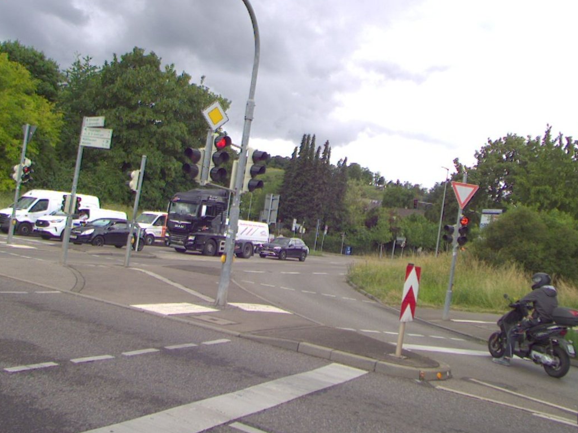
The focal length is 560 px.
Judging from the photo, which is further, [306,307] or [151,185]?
[151,185]

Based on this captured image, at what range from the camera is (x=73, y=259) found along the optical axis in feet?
58.7

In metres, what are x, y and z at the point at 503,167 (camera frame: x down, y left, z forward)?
(-3.48, -15.98, 41.95)

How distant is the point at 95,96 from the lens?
55933mm

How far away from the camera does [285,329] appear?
919 cm

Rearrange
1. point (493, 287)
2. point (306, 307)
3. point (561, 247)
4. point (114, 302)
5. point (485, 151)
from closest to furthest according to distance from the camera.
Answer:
point (114, 302) < point (306, 307) < point (493, 287) < point (561, 247) < point (485, 151)

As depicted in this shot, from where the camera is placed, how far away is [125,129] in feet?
178

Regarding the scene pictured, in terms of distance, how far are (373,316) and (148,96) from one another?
44867 millimetres

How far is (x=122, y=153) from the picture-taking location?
53.1m

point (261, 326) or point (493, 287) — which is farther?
point (493, 287)

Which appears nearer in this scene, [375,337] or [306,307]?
[375,337]

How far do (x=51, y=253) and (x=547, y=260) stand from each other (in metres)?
20.2

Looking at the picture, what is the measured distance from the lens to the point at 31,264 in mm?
13949

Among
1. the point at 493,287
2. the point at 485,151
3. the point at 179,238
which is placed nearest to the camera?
the point at 493,287

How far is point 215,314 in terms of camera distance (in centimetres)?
988

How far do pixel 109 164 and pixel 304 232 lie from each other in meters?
26.9

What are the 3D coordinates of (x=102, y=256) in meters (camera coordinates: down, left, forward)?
(1.47, 7.18, 21.26)

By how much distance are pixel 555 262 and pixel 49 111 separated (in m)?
42.9

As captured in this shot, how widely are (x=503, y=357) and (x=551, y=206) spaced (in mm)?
25999

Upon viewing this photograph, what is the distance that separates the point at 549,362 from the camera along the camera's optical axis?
923cm

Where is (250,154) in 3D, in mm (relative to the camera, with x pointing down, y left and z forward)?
(-1183, 763, 11122)

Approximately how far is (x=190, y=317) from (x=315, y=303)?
6554 millimetres

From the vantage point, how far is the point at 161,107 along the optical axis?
54.5 metres
